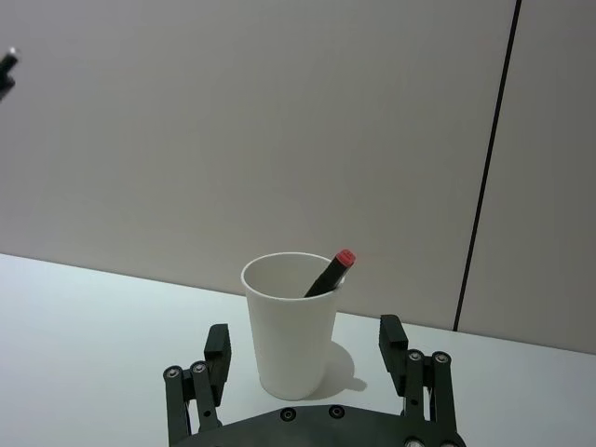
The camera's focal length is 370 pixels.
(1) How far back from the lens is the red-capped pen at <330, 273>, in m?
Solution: Roughly 0.272 metres.
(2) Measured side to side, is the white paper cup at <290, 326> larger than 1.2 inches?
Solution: Yes.
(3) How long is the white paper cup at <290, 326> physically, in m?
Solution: Roughly 0.126 metres.
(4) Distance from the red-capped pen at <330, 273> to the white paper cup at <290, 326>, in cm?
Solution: Roughly 5.0 centimetres.
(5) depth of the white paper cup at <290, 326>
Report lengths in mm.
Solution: Roughly 274 millimetres.
